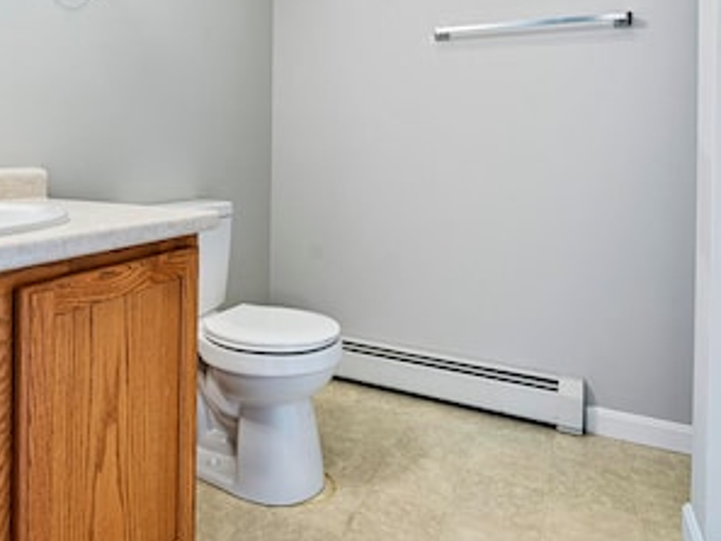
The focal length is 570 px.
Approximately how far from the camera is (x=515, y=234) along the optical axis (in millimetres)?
2209

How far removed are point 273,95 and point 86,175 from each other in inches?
44.1

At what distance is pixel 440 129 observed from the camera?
2238 mm

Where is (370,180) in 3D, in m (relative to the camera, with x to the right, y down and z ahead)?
(0.02, -0.39, 2.38)

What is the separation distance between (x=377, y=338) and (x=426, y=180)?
68cm

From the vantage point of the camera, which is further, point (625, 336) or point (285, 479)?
point (625, 336)

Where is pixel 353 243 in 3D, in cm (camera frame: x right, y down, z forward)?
(-6, -13, 244)

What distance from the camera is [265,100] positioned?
94.4 inches

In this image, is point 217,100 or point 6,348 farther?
point 217,100

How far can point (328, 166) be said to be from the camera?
2423mm

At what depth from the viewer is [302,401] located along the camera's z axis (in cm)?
168

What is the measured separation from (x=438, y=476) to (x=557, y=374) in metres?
0.65

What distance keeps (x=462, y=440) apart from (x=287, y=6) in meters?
1.86

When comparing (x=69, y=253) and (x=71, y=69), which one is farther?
(x=71, y=69)

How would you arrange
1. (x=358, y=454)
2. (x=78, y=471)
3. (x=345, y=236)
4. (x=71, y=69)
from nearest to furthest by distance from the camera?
(x=78, y=471) → (x=71, y=69) → (x=358, y=454) → (x=345, y=236)

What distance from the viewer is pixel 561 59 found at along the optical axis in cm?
203

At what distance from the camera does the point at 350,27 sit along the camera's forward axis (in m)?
2.29

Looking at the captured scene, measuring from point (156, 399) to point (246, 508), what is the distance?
0.71 m

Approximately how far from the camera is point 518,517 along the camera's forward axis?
1.70 metres

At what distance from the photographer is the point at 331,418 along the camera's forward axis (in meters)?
2.18

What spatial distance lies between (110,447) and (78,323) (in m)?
0.23

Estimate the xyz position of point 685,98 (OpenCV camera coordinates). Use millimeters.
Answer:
(1028, -581, 1943)

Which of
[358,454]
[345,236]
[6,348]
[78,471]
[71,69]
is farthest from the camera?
[345,236]
